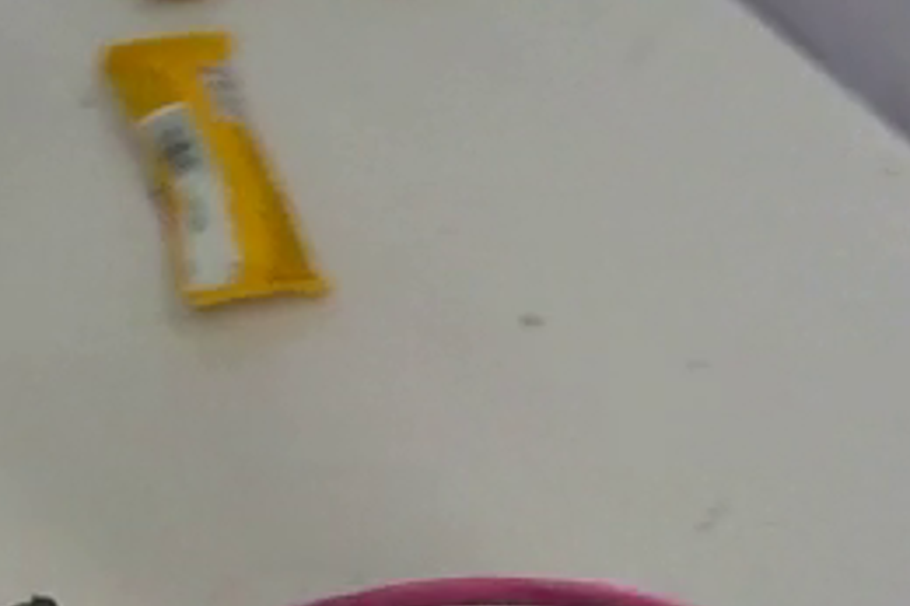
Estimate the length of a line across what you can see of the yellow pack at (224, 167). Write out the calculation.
True span ≈ 4.8 cm
Edge pixels: (156, 191), (265, 153)
Span in the image = sqrt((265 - 156)^2 + (191 - 153)^2) = 115 px
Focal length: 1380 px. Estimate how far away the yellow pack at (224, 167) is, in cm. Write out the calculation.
Distance = focal length * true span / span in the image = 1380 * 4.8 / 115 = 57.6 cm
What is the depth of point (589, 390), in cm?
58.1
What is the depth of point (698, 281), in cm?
61.2
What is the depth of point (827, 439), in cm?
59.2
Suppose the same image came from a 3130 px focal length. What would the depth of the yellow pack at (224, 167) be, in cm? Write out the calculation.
Distance = focal length * true span / span in the image = 3130 * 4.8 / 115 = 130.6 cm
